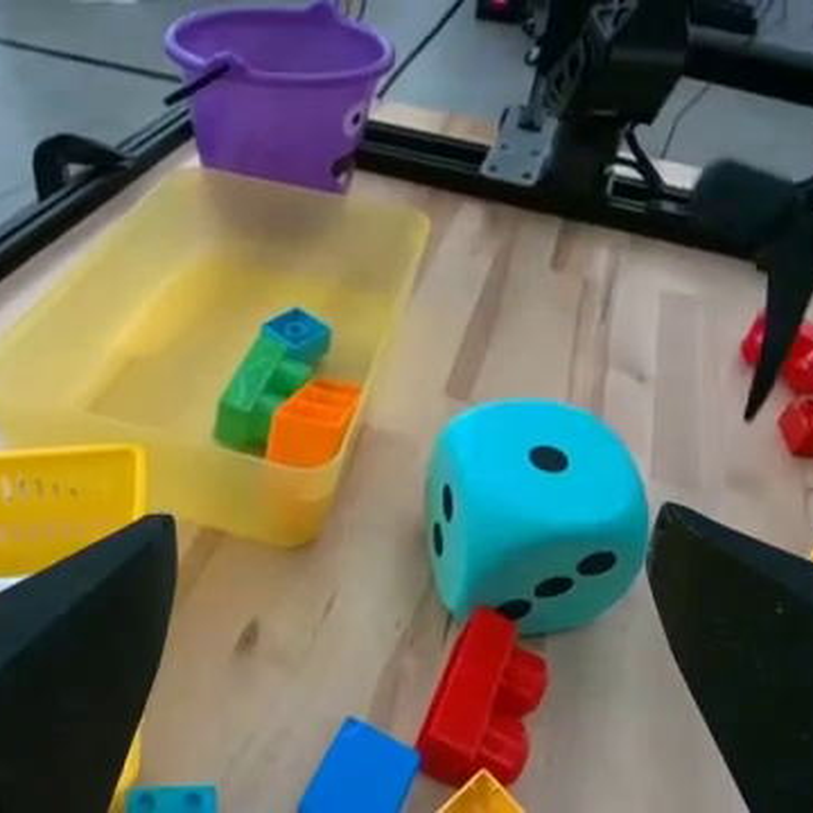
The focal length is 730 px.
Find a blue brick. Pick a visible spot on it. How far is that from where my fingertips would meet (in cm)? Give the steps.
Where the fingertips would meet: at (415, 542), depth ≈ 11.0 cm
Blue brick: at (292, 328), depth ≈ 44.7 cm
Ahead = object depth − fingertip depth = 44.7 − 11.0 = 33.7 cm
Right of the fingertips ≈ -4.3 cm
Down from the fingertips ≈ -7.1 cm
Straight-line distance = √(ahead² + right² + down²) = √(33.7² + (-4.3)² + (-7.1)²) = 34.7 cm
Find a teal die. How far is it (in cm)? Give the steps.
Position in the image: (534, 482)
Opposite edges: (536, 400), (536, 633)
Size in pixels = 633 − 400 = 233 px
Physical size ≈ 10.6 cm
Depth = focal length × physical size / size in pixels = 730 × 10.6 / 233 = 33.2 cm
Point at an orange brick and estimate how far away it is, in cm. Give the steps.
Position in the image: (308, 425)
Opposite edges: (276, 413), (347, 431)
Size in pixels = √((347 − 276)² + (431 − 413)²) = 73 px
Physical size ≈ 3.4 cm
Depth = focal length × physical size / size in pixels = 730 × 3.4 / 73 = 34.0 cm
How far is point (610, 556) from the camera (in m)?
0.303
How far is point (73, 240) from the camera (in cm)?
55.9
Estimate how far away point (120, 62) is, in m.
3.449
